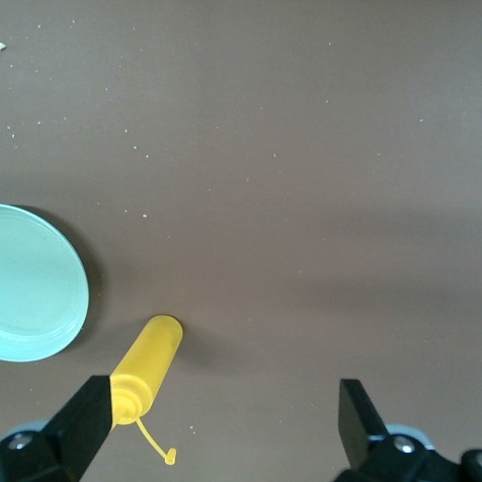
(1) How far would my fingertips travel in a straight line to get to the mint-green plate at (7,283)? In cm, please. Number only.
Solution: 42.9
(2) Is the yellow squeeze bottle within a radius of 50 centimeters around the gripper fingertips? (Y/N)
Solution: Y
